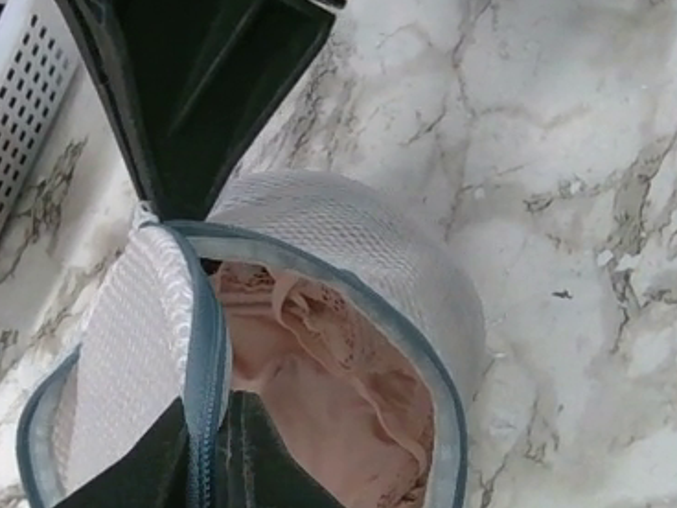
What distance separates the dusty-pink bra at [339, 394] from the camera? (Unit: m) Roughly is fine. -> Looks like 0.28 m.
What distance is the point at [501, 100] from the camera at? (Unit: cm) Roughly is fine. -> Looks like 43 cm.
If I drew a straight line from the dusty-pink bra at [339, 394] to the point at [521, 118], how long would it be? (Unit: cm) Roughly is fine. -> Around 21 cm.
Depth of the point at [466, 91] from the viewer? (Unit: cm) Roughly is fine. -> I'd say 43 cm.
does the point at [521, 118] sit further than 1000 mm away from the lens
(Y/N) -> N
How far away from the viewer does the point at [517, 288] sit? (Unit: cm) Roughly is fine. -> It's 40 cm away.
